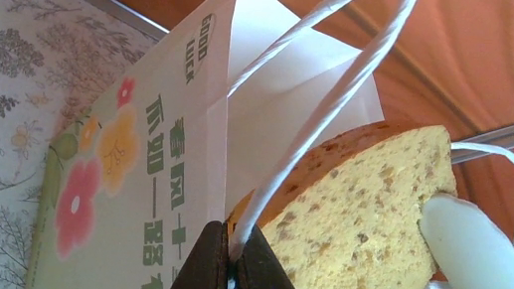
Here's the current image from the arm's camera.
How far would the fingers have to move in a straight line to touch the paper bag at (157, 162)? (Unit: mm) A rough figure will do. 107 mm
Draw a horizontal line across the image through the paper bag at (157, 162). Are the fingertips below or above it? below
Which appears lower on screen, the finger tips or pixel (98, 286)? pixel (98, 286)
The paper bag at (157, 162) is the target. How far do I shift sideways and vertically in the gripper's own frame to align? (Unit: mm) 36 mm left and 41 mm down
